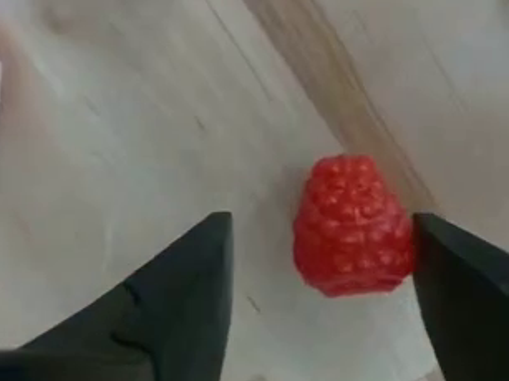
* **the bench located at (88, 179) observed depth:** 11.5 cm
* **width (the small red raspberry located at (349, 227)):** 2.2 cm
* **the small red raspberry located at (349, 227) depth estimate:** 9.6 cm
